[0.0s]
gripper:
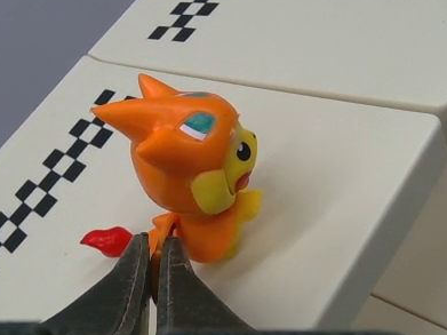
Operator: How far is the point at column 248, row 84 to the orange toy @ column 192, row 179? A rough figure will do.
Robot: Around 4 inches, point to point.
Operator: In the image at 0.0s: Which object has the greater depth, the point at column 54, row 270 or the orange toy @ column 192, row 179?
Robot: The more distant is the point at column 54, row 270.
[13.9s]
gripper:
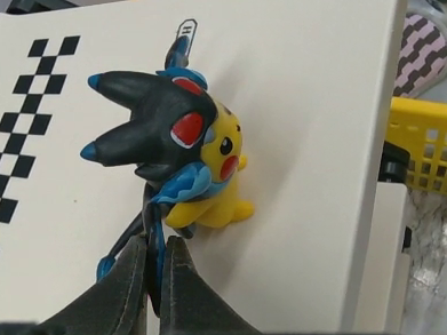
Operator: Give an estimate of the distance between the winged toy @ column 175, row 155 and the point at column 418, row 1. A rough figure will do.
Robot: About 20 inches apart.
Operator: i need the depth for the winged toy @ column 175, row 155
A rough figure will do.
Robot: Somewhere near 5 inches.
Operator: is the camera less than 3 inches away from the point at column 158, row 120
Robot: No.
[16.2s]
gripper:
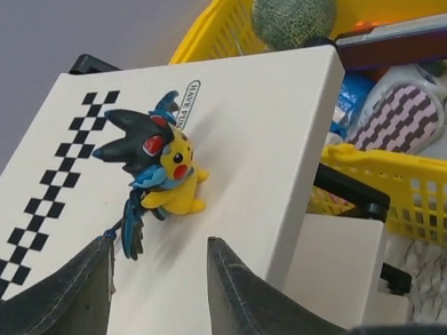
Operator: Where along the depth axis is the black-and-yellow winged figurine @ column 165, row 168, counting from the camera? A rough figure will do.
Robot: Roughly 8 inches.
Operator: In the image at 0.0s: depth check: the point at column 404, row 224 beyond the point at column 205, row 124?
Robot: Yes.
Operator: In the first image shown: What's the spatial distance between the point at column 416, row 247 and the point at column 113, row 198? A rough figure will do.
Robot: Best guess: 10 inches.
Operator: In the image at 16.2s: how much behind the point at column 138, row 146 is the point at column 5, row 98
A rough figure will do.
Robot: Just about 13 inches.
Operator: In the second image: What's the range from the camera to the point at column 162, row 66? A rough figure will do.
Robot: 8 inches or so.
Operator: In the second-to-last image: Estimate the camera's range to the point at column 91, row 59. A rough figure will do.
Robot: It's roughly 9 inches from the lens.
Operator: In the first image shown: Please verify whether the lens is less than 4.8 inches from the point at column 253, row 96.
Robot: No.
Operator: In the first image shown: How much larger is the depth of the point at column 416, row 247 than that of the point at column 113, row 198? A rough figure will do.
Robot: Roughly 5 inches farther from the camera.
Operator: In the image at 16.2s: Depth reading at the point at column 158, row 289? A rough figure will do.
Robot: About 9 inches.
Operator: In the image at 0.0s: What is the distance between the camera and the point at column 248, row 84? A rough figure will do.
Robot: I'd estimate 9 inches.
